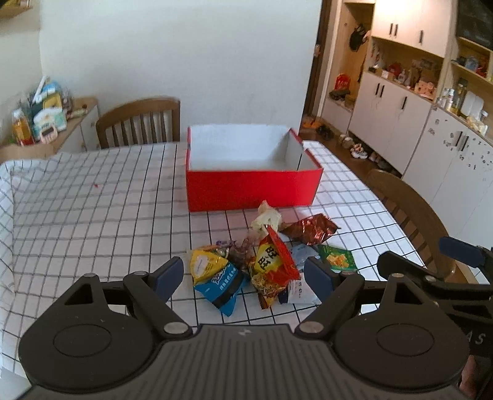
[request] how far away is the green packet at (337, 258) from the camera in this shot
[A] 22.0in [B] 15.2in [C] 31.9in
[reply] B
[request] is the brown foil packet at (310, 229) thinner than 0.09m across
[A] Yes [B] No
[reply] A
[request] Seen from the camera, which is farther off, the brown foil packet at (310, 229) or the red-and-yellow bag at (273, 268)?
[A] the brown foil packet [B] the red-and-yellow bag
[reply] A
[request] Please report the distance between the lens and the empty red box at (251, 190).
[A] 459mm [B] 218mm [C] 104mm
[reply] A
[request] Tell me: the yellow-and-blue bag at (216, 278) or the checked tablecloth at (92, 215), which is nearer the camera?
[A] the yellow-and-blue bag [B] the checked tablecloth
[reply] A
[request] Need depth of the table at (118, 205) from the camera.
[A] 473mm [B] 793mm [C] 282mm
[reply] A
